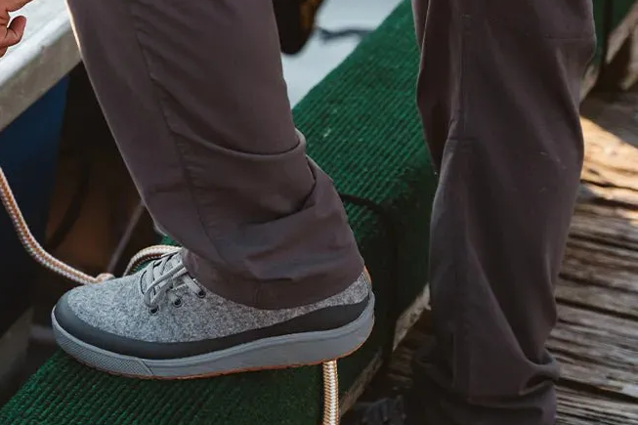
How much is the width of the dark sneaker located at (201,327)? A rough figure will do.
0.1 meters
Check the length of the dark sneaker located at (201,327). A rough figure will do.
0.3 meters
What's the distance to the pant leg cuff located at (276,287) from the camera position? A rough figure will do.
1.9 meters
